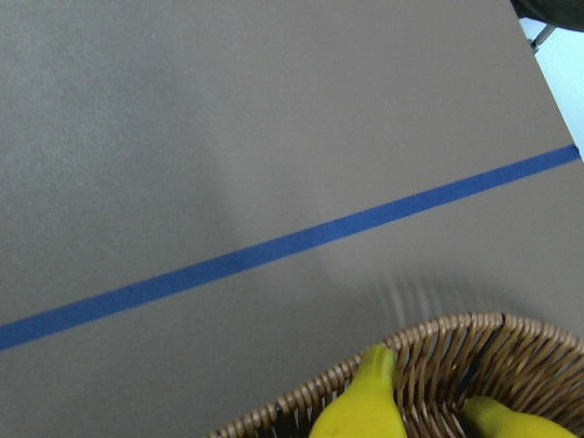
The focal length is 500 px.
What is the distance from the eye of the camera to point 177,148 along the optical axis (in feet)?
0.829

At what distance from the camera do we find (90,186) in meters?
0.237

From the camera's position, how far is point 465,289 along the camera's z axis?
272mm

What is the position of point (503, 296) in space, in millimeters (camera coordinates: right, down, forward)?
(119, 43, 277)

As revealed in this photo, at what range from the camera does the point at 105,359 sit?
0.720 ft

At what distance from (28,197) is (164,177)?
0.061m

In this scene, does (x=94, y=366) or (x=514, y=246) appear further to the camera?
(x=514, y=246)

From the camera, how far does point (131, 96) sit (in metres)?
0.254

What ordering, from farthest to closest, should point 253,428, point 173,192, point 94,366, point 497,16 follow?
point 497,16
point 173,192
point 94,366
point 253,428

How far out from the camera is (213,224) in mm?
247

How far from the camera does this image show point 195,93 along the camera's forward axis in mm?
263

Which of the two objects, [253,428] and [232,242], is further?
[232,242]

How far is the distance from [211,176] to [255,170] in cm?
2.3

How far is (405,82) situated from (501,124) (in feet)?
0.221

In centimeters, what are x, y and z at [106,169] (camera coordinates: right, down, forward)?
(-8.9, -2.3, 24.1)

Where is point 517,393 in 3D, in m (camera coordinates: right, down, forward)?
(0.104, 0.081, 0.227)

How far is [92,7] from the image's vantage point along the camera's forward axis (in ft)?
0.856

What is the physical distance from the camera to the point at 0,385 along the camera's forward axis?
0.208 m

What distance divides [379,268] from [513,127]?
0.133 metres

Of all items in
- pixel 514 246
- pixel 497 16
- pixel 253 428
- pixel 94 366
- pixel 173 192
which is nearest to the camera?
pixel 253 428

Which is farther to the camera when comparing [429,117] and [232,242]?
[429,117]

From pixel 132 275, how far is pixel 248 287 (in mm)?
54

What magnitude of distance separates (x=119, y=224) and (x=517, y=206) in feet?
0.735
